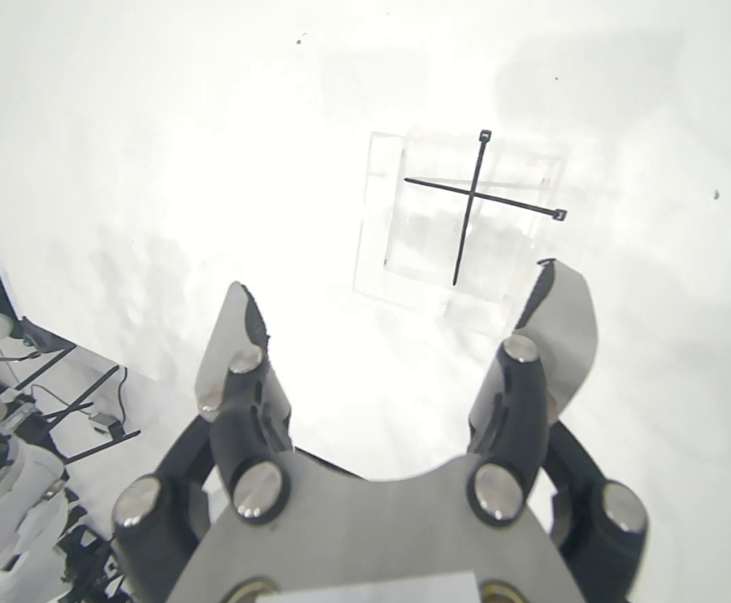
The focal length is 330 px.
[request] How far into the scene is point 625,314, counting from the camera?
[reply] Around 6.5in
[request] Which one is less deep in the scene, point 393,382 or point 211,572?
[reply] Point 211,572
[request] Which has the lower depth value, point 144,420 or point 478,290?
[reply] Point 478,290
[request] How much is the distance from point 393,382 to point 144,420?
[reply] Around 104.6in
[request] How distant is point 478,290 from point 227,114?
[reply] Around 8.9in
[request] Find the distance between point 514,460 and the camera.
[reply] Around 2.5in
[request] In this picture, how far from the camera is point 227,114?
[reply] Around 9.2in
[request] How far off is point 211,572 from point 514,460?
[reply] Around 2.2in
